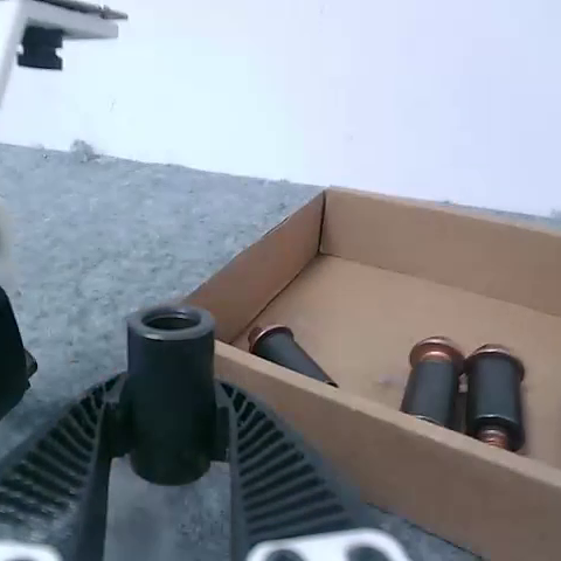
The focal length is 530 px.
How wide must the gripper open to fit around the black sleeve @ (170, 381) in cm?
2.0 cm.
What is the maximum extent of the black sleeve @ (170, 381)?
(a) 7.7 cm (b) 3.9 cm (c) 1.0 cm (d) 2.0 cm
b
